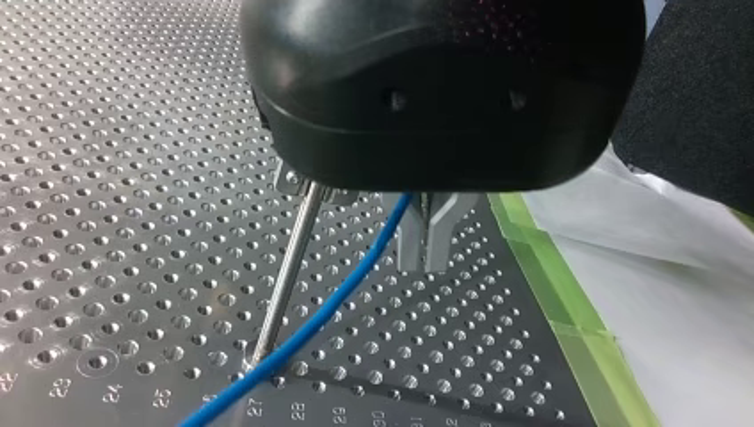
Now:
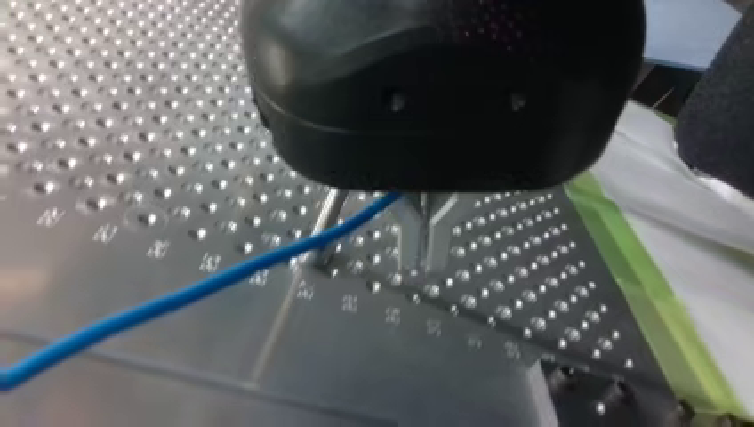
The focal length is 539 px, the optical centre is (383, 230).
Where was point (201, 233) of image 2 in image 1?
[151, 366]
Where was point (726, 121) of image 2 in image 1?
[654, 119]
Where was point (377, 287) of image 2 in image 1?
[323, 386]
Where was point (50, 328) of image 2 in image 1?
out of view
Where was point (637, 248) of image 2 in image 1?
[569, 280]
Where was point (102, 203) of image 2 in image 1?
[52, 355]
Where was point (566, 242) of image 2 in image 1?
[501, 291]
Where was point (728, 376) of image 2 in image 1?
[653, 405]
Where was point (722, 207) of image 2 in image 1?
[656, 204]
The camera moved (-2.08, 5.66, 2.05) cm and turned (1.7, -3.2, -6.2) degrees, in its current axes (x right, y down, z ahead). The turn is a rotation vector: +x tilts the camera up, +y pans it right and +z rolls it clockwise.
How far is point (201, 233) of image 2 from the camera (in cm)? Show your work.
Match in image 1: (151, 366)
Lens distortion: small
Without the rotation = (151, 366) rotated by (-1.7, 3.2, 6.2) degrees = (170, 356)
Parallax in y = 356 - 233 = 123 px
Pixels from centre = 356 - 230 = 126 px
Depth = (focal length * move down - pixels from centre * move ahead) / parallax = (539 * 5.66 - 126 * 2.05) / 123 = (3050.74 - 258.3) / 123 = 2792.44 / 123 = 22.7 cm
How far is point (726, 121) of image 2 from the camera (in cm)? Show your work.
Match in image 1: (654, 119)
Lens distortion: small
Without the rotation = (654, 119) rotated by (-1.7, 3.2, 6.2) degrees = (701, 165)
Parallax in y = 165 - 121 = 44 px
Pixels from centre = 165 - 230 = -65 px
Depth = (focal length * move down - pixels from centre * move ahead) / parallax = (539 * 5.66 - (-65) * 2.05) / 44 = (3050.74 - (-133.25)) / 44 = 3183.99 / 44 = 72.4 cm
